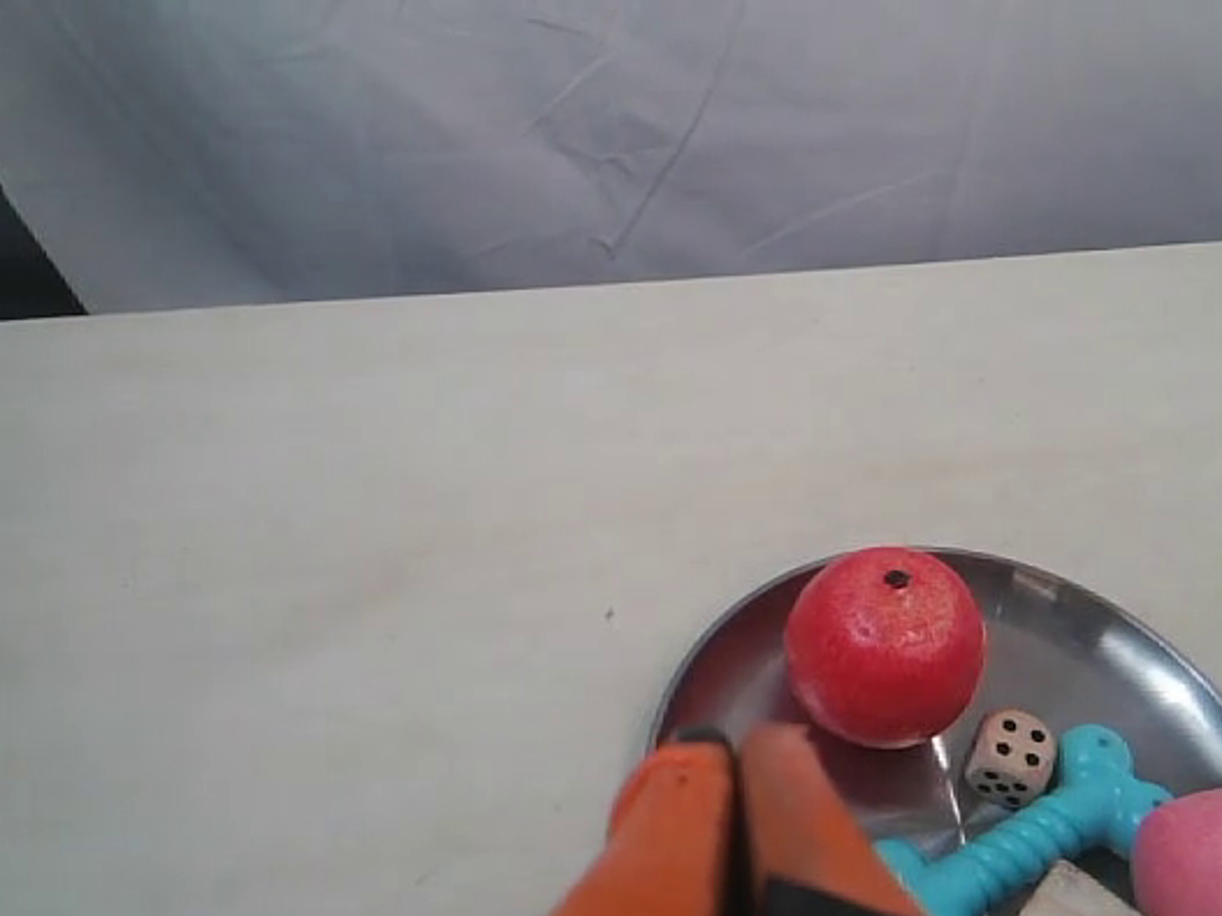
Question: How broad is the red ball @ (889, 645)?
Answer: 81 mm

Question: Give the 3D distance separating the red ball @ (889, 645) and the plate @ (1148, 650).
Answer: 146 mm

Question: I'd like to know which is nearer the camera: the red ball @ (889, 645) or the plate @ (1148, 650).
Answer: The red ball

